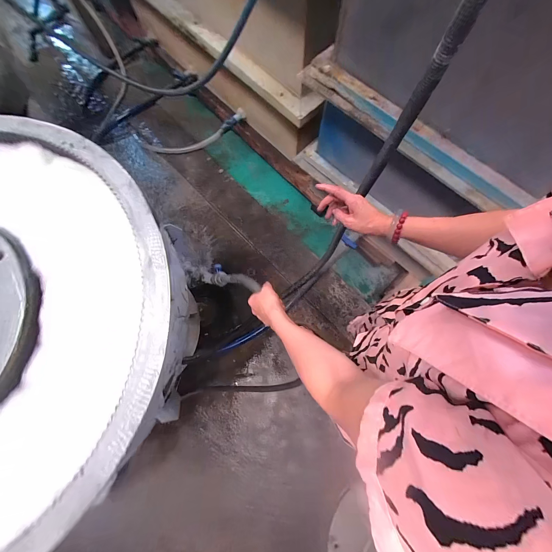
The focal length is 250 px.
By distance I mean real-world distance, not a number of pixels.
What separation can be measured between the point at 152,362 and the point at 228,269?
91.4 cm

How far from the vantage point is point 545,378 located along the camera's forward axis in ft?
0.312

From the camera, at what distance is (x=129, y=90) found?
5.141 feet

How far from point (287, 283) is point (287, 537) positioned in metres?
1.163

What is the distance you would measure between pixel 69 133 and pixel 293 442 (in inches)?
55.05

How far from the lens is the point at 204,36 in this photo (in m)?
1.085

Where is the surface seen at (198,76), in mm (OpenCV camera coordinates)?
(-472, -1218, 1495)

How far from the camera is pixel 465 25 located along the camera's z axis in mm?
333

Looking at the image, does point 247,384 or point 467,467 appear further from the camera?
point 247,384

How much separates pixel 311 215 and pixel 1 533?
1.590m

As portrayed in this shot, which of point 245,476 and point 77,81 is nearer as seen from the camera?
point 245,476

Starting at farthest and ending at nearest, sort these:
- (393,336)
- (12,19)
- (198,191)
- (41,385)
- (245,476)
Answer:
(12,19), (198,191), (245,476), (41,385), (393,336)

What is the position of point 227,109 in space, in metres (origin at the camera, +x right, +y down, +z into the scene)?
(-0.308, -1.050, 1.550)

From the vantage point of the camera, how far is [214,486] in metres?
1.144

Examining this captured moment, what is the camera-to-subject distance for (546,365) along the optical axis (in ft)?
0.326

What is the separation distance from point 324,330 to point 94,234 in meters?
1.068

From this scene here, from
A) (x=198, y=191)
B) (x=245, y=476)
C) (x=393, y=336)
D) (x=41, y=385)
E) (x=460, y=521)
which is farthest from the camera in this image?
(x=198, y=191)

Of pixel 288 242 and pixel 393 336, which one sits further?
pixel 288 242

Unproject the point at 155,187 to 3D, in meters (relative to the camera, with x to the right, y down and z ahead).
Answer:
(-0.738, -0.540, 1.496)

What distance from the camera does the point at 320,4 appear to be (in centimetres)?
79.7

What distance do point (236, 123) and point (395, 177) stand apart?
1083 millimetres

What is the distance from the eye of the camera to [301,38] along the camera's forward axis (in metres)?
0.943

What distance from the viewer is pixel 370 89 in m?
0.739
